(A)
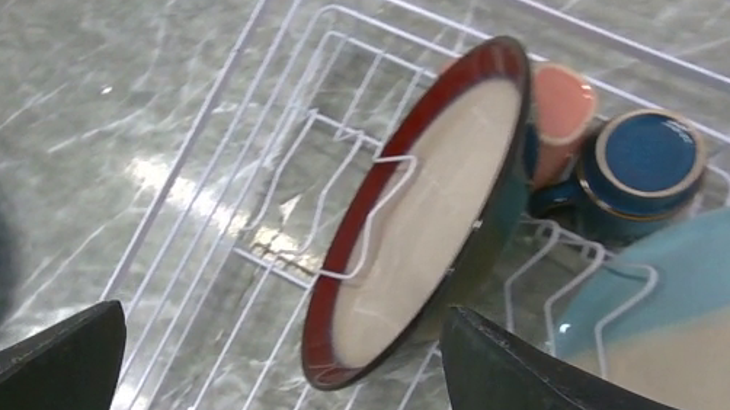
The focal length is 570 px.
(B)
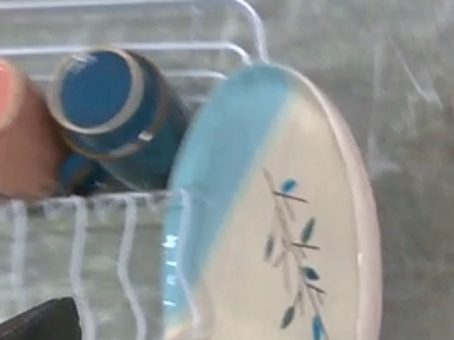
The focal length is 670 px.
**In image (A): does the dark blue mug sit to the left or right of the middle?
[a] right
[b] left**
[a] right

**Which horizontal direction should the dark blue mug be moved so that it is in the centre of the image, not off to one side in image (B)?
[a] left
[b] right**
[b] right

